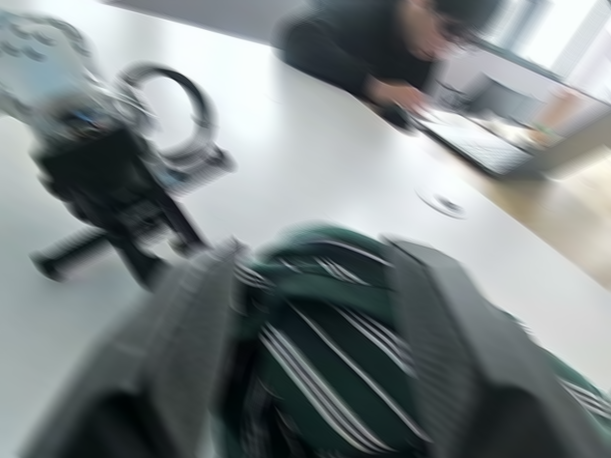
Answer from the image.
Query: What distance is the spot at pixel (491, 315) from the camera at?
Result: 60 mm
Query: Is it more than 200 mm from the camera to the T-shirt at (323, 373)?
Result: no
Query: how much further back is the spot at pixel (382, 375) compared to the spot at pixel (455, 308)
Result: 78 mm
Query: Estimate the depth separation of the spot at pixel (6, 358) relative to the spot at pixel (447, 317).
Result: 101 mm
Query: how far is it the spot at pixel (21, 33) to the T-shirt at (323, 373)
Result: 260 mm
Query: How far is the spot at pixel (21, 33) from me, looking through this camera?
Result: 188 mm
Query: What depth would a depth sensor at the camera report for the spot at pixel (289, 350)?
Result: 153 mm
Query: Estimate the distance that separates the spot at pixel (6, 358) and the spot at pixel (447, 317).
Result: 217 mm
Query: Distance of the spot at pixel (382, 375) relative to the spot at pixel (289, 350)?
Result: 45 mm
